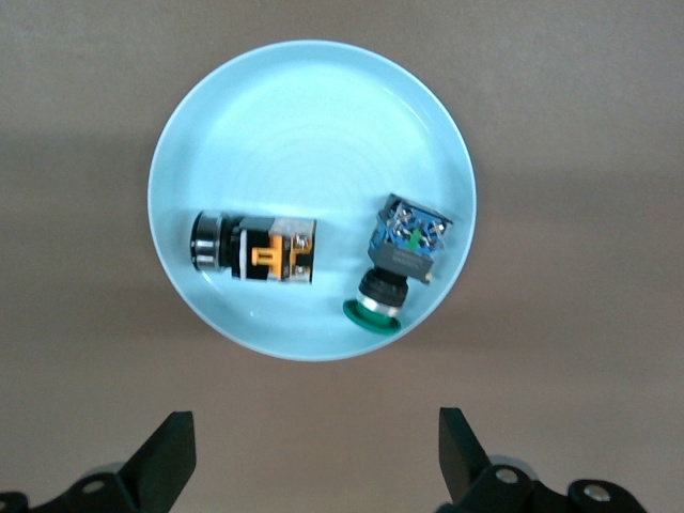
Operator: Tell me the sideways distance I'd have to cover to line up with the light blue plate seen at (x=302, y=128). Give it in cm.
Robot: Left by 1.4 cm.
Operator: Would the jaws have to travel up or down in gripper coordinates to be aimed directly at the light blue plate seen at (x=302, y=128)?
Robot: Up.
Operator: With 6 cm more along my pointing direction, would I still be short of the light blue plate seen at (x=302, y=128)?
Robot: Yes.
